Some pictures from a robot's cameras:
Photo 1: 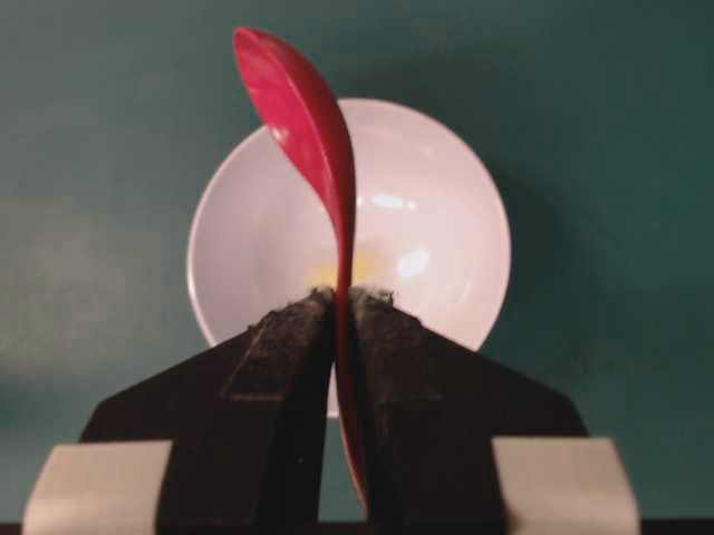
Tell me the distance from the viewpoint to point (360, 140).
approximately 382 millimetres
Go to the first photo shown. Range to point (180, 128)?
approximately 442 millimetres
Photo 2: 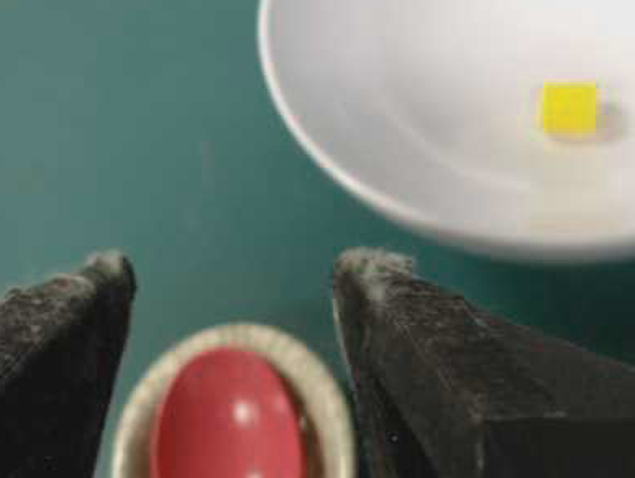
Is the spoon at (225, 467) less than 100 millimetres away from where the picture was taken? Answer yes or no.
no
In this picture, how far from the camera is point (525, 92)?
approximately 320 millimetres
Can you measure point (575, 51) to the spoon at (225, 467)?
approximately 161 millimetres
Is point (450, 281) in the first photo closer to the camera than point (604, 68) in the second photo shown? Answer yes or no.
no
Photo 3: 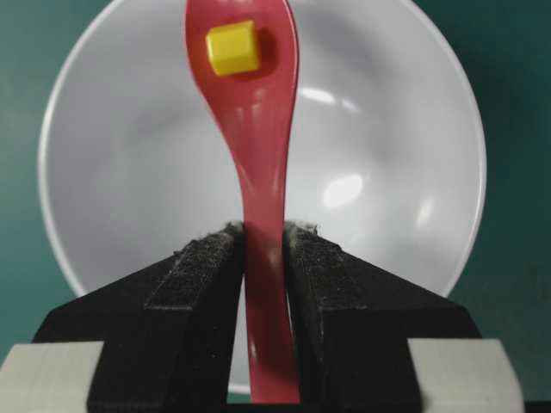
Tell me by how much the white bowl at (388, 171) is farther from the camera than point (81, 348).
approximately 155 millimetres
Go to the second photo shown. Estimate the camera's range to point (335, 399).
approximately 262 millimetres
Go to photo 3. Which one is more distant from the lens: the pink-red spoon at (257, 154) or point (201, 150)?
point (201, 150)
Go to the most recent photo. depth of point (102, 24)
approximately 193 millimetres
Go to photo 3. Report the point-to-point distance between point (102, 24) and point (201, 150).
approximately 71 millimetres
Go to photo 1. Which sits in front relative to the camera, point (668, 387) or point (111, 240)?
point (668, 387)
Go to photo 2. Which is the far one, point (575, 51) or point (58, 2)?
point (58, 2)
